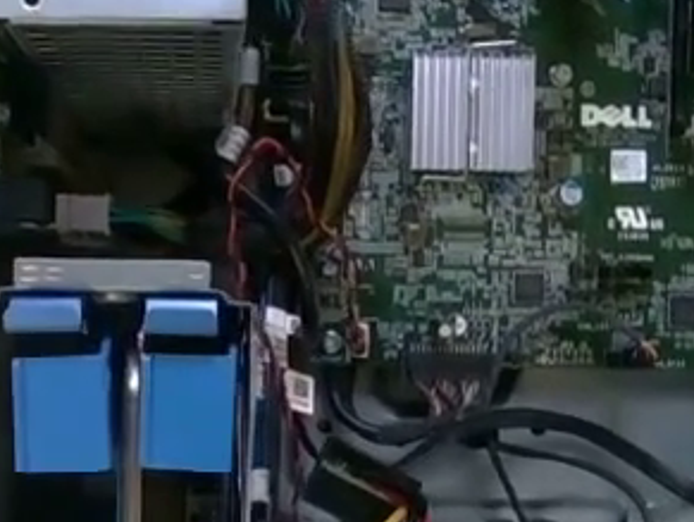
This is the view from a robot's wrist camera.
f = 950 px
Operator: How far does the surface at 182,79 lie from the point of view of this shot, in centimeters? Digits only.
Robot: 25.5
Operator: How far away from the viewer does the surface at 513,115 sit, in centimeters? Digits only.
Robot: 35.8
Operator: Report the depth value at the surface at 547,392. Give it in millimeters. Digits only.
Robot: 374
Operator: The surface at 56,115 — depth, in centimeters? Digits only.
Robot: 25.7
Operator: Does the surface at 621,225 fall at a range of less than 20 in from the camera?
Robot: Yes.
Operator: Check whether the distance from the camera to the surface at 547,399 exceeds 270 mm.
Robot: Yes.
